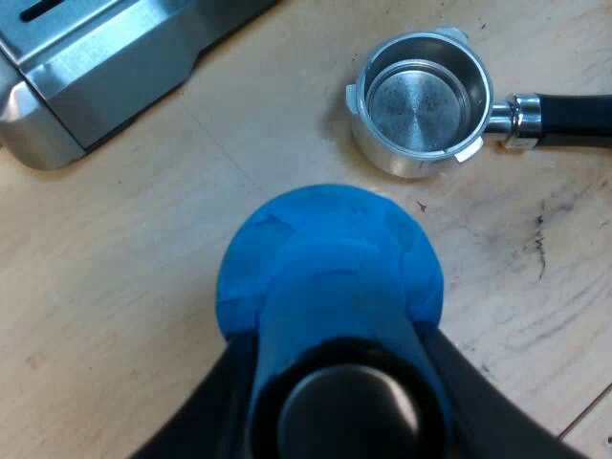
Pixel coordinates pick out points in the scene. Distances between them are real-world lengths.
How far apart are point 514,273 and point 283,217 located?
19.5 centimetres

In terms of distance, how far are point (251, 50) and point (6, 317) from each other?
0.550 feet

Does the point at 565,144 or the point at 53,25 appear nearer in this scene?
the point at 53,25

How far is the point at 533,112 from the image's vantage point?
272 mm

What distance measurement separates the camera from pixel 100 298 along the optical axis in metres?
0.257

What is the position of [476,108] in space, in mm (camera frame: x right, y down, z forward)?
(72, -60, 258)

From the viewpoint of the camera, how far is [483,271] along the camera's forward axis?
0.282 metres

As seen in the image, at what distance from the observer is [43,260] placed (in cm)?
25.7

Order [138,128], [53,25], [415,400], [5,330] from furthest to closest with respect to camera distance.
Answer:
[138,128] > [5,330] > [53,25] > [415,400]

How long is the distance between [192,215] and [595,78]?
0.728 feet

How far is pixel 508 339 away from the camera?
27.6 cm

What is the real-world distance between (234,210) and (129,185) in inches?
1.94

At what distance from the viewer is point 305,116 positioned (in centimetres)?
28.6

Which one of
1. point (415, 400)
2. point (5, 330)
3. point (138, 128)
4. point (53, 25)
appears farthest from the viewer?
point (138, 128)

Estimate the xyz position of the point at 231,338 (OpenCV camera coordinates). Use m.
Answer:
(-0.017, 0.019, 0.118)

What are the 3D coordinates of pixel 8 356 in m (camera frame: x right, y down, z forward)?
(-0.130, 0.048, 0.248)

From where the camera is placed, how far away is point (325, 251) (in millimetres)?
109

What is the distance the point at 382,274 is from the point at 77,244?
194 millimetres

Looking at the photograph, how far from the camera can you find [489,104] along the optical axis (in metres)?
0.253

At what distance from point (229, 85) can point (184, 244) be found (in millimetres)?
82

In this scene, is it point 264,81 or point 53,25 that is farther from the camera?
point 264,81

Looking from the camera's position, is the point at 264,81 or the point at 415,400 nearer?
the point at 415,400

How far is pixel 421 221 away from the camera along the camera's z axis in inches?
11.13
